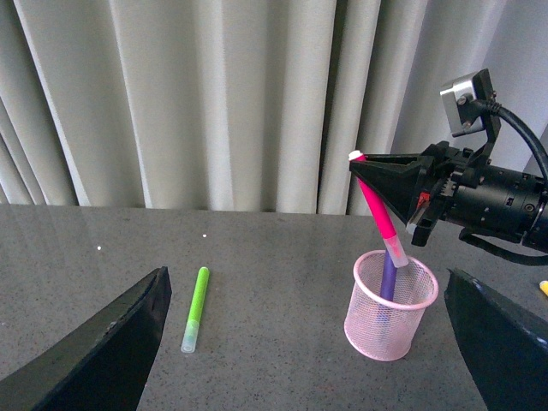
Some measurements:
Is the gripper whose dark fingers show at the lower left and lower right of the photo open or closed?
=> It is open, with its fingers spread wide apart.
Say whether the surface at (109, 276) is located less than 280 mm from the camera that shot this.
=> no
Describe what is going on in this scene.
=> A black robot arm on the right holds a pink marker over a pale pink mesh cup that already has a purple one in it. A green marker lies on the dark grey table, and pale curtains hang behind. The dark fingers of another gripper show at the lower left and right.
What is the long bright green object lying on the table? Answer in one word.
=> Marker
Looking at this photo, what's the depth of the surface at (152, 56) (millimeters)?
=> 515 mm
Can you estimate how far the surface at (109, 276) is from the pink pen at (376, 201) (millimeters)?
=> 396 mm
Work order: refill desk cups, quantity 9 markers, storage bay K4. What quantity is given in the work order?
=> 9 markers
